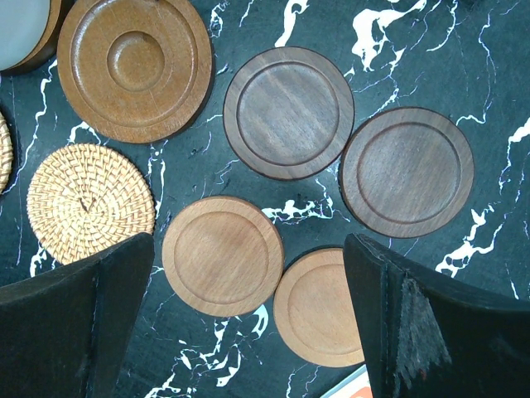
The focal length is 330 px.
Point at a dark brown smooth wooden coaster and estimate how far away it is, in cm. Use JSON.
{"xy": [287, 112], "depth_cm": 22.2}
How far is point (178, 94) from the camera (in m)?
0.222
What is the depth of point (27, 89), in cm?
23.8
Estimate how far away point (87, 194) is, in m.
0.239
